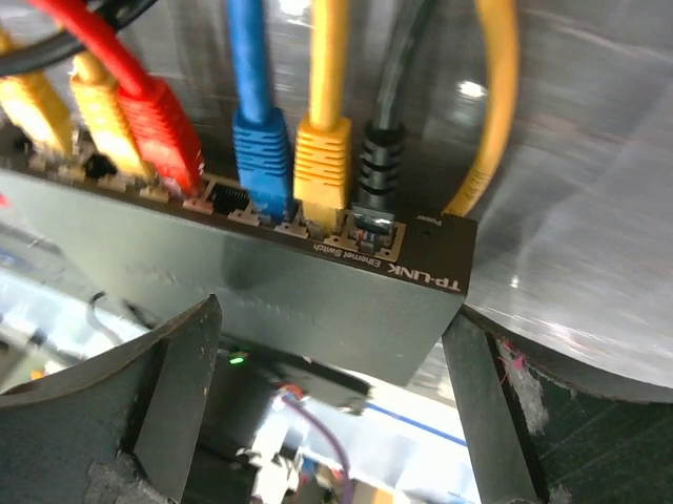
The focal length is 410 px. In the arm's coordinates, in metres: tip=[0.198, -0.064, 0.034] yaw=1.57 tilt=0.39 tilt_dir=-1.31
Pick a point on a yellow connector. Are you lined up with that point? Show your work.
Yellow connector: at (34, 107)
Going straight down, the gripper lands at: (329, 310)
Gap right in the image: about -0.082 m
Gap up in the image: about 0.067 m
Image right, in the arm's axes = (cos(yaw), sin(yaw)) = (cos(1.57), sin(1.57)) = (0.001, 1.000)
Image up, in the arm's axes = (-sin(yaw), cos(yaw)) = (-1.000, 0.001)
Move = gap right * image right + gap up * image up = -0.082 * (0.001, 1.000) + 0.067 * (-1.000, 0.001) = (-0.067, -0.082) m
Goal = tip + move = (0.198, -0.064) + (-0.067, -0.082) = (0.131, -0.146) m
Length of the move = sqrt((-0.067)^2 + (-0.082)^2) = 0.106 m
Lined up (within 0.02 m)? 0.106 >= 0.02, so no
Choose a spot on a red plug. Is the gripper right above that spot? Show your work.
Red plug: at (169, 144)
Going straight down, the gripper lands at: (329, 310)
Gap right in the image: about -0.042 m
Gap up in the image: about 0.064 m
Image right, in the arm's axes = (cos(yaw), sin(yaw)) = (cos(1.57), sin(1.57)) = (0.001, 1.000)
Image up, in the arm's axes = (-sin(yaw), cos(yaw)) = (-1.000, 0.001)
Move = gap right * image right + gap up * image up = -0.042 * (0.001, 1.000) + 0.064 * (-1.000, 0.001) = (-0.064, -0.042) m
Goal = tip + move = (0.198, -0.064) + (-0.064, -0.042) = (0.134, -0.106) m
Length of the move = sqrt((-0.064)^2 + (-0.042)^2) = 0.077 m
Lined up (within 0.02 m)? 0.077 >= 0.02, so no
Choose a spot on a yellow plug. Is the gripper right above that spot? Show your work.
Yellow plug: at (323, 131)
Going straight down, the gripper lands at: (329, 310)
Gap right in the image: about -0.002 m
Gap up in the image: about 0.075 m
Image right, in the arm's axes = (cos(yaw), sin(yaw)) = (cos(1.57), sin(1.57)) = (0.001, 1.000)
Image up, in the arm's axes = (-sin(yaw), cos(yaw)) = (-1.000, 0.001)
Move = gap right * image right + gap up * image up = -0.002 * (0.001, 1.000) + 0.075 * (-1.000, 0.001) = (-0.075, -0.002) m
Goal = tip + move = (0.198, -0.064) + (-0.075, -0.002) = (0.123, -0.066) m
Length of the move = sqrt((-0.075)^2 + (-0.002)^2) = 0.075 m
Lined up (within 0.02 m)? 0.075 >= 0.02, so no
